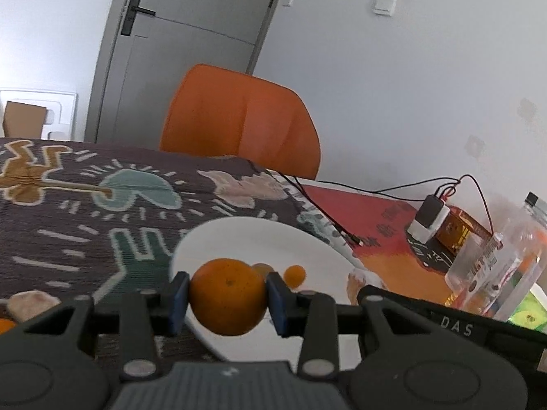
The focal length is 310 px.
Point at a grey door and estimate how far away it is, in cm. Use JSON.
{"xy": [188, 31], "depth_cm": 145.0}
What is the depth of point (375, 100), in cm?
96.1
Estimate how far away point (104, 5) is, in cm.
120.1
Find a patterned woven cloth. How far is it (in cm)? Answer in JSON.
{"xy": [28, 212], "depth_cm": 27.4}
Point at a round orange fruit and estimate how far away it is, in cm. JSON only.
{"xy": [228, 297], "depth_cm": 12.1}
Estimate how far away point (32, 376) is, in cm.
4.8
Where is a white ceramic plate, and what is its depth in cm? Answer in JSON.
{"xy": [258, 240], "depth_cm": 32.7}
